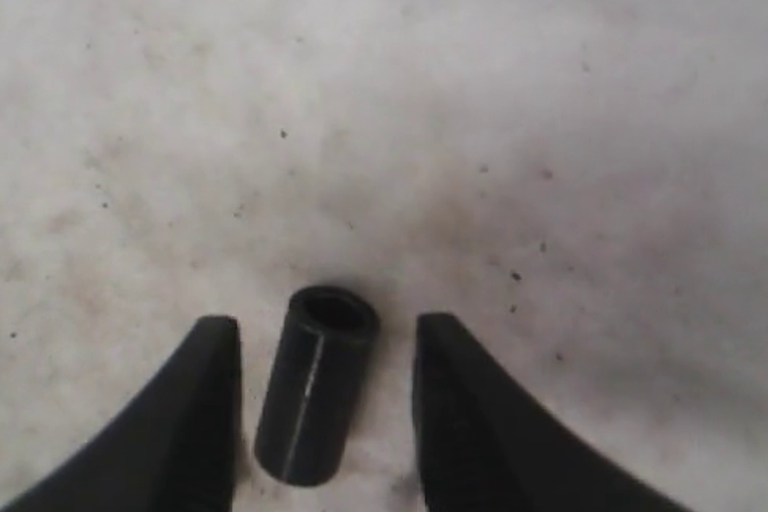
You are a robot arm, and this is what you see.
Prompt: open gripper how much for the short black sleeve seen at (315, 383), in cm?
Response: 1.8

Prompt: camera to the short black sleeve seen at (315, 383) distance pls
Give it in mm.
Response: 145

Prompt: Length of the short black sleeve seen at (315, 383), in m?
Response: 0.039

